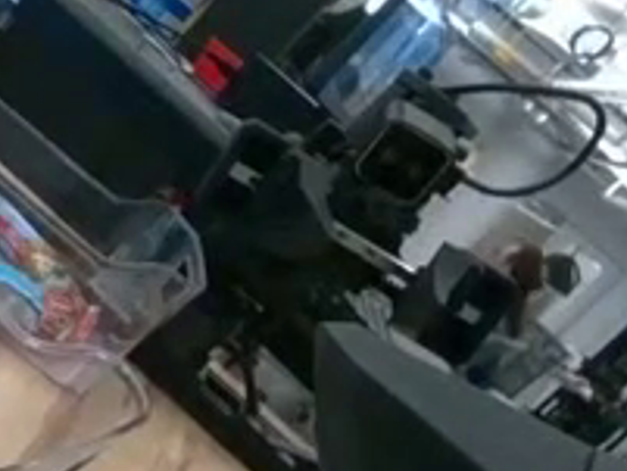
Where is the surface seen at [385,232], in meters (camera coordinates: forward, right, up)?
(0.623, 0.038, 0.002)

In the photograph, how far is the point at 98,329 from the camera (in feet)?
1.813

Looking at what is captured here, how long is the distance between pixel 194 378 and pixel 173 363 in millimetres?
19

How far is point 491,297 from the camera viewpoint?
0.644 m

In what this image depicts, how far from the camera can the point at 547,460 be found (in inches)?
3.17

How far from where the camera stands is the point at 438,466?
0.275ft

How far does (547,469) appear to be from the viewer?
0.079m

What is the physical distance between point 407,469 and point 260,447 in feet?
1.896

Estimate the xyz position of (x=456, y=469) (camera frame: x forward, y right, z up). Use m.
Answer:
(0.081, 0.010, -0.017)

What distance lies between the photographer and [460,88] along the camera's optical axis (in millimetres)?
638

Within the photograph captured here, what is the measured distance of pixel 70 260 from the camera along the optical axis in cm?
59.1

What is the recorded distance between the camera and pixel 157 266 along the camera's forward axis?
0.659 metres

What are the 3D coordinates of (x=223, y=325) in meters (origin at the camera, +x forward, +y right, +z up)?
(0.729, -0.066, -0.064)

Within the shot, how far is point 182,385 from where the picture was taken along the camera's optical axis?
68.0 centimetres
